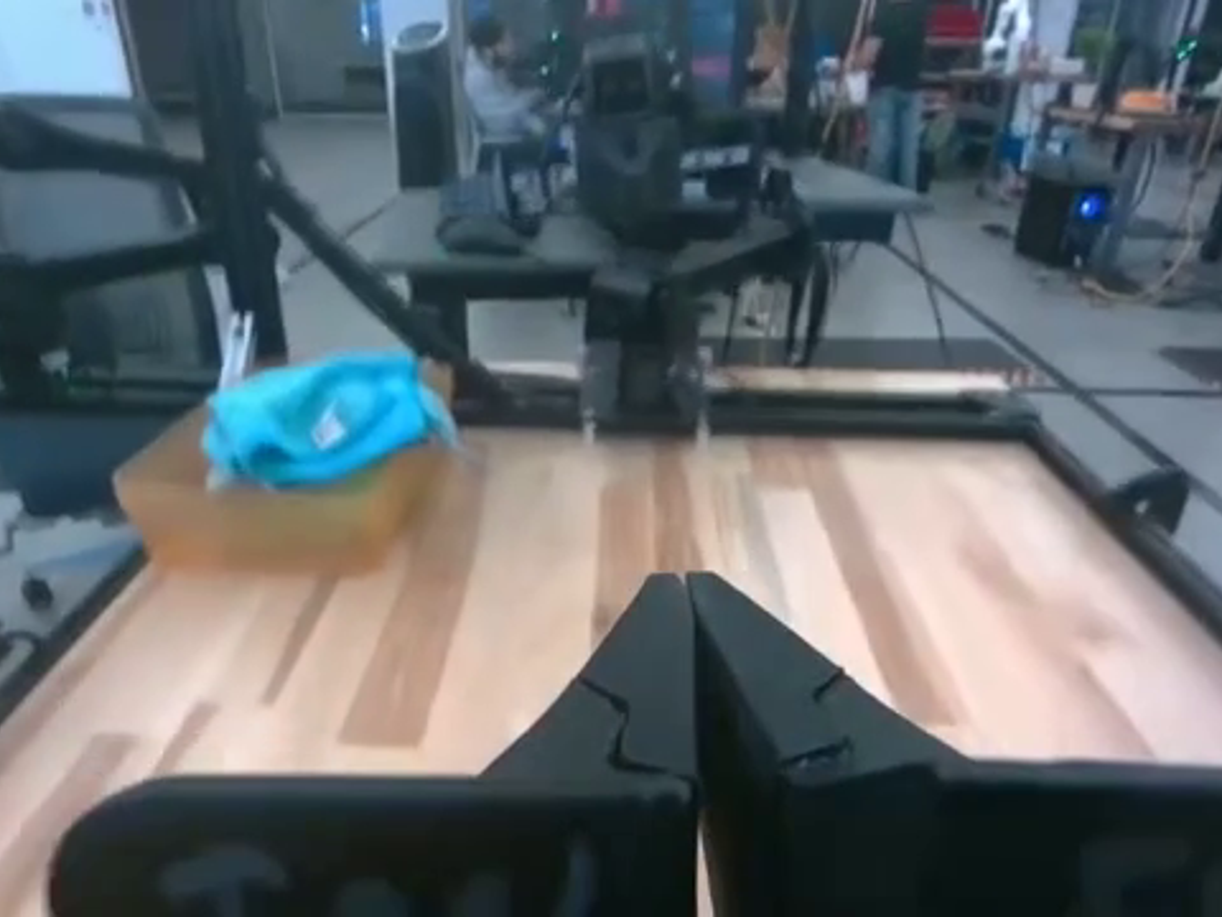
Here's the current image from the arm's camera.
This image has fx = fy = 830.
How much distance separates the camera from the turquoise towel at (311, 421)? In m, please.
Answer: 0.562 meters
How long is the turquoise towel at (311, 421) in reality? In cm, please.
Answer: 16.1 centimeters
